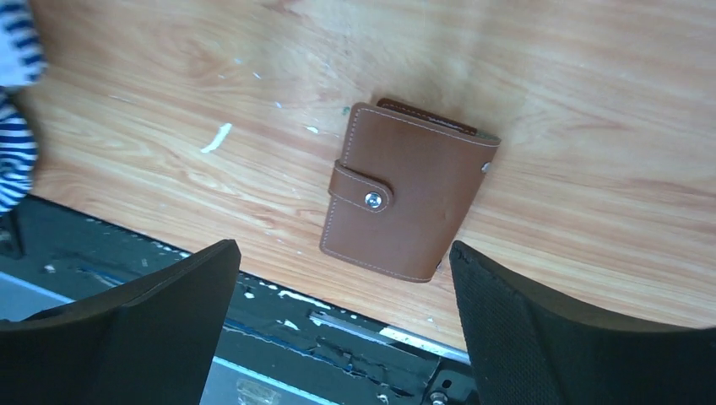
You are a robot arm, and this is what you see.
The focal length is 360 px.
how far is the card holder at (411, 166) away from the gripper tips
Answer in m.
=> 0.077 metres
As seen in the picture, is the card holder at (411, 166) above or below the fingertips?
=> above
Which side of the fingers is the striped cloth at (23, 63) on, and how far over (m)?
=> left by 0.199 metres
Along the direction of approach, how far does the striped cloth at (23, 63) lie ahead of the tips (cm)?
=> 12.6 centimetres
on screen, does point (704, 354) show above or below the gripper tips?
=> below
